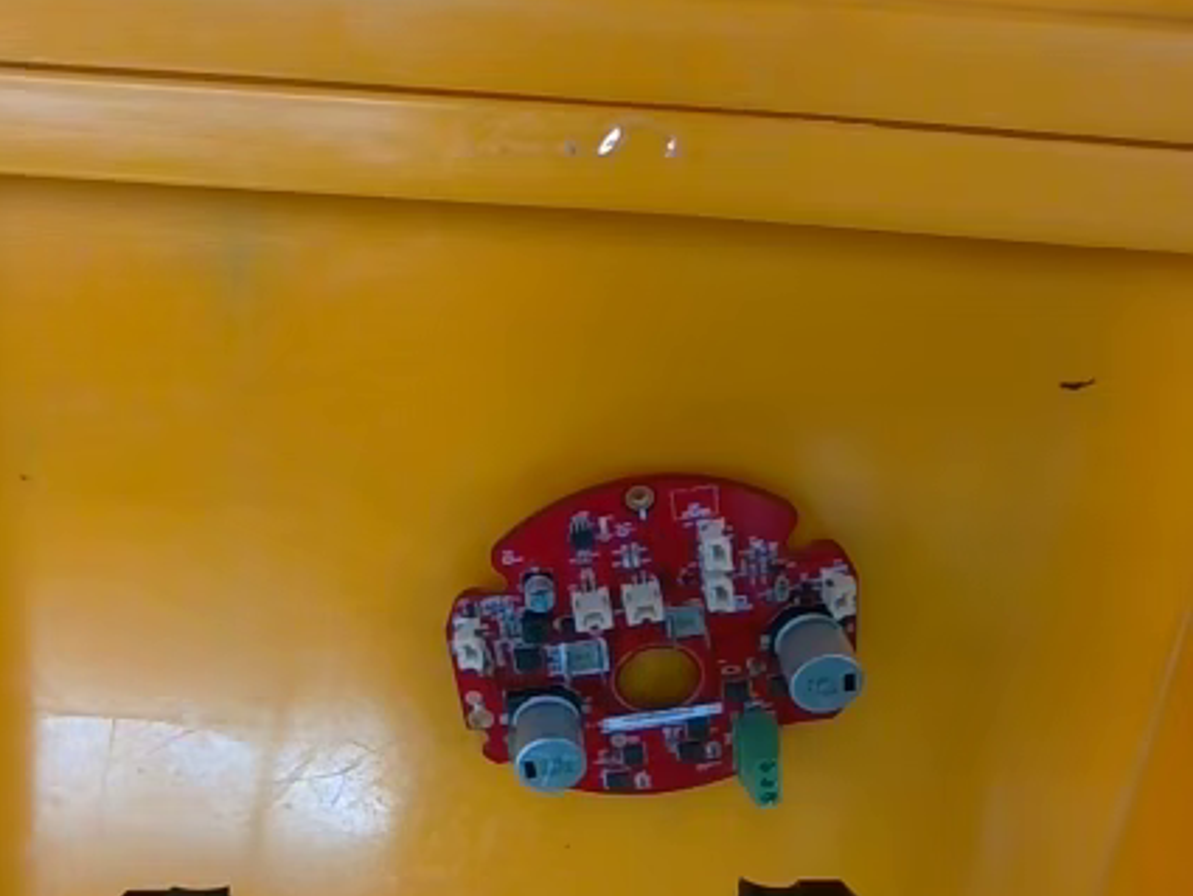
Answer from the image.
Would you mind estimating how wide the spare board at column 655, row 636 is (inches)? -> 3.5 inches
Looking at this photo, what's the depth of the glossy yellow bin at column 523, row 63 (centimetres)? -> 15.7 centimetres
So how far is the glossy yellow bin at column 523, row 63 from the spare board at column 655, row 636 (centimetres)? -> 14.1 centimetres
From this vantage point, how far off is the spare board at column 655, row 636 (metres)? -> 0.249 metres
